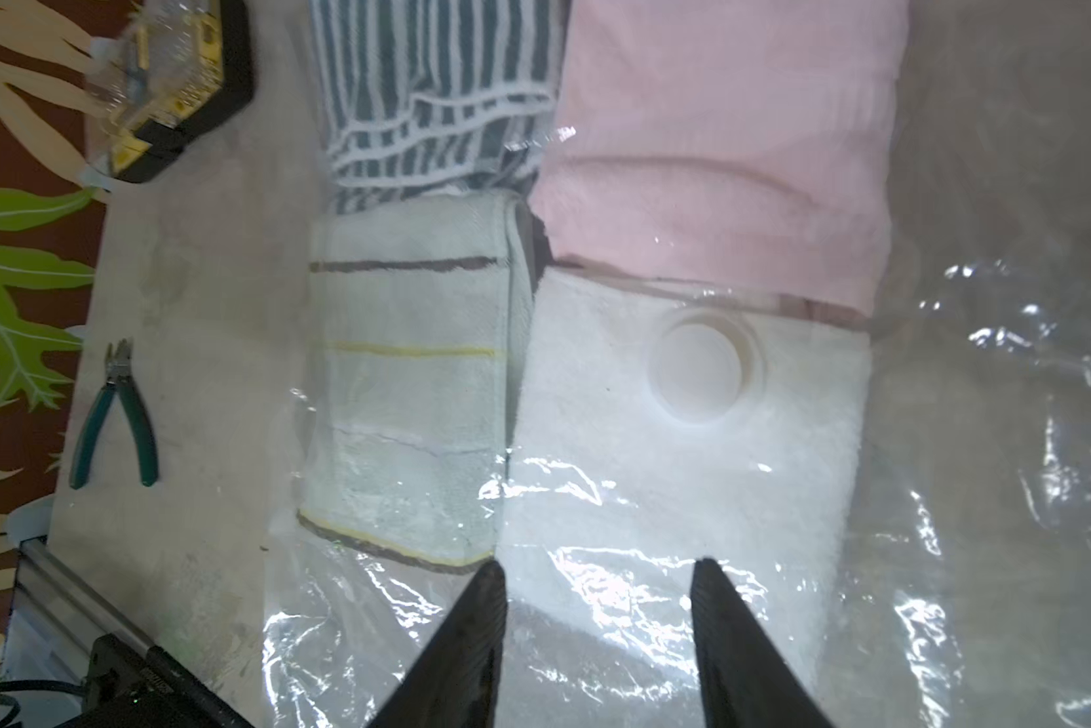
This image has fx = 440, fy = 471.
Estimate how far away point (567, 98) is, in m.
0.23
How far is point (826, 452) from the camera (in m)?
0.17
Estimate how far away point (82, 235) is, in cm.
51.3
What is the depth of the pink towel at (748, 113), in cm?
19.7
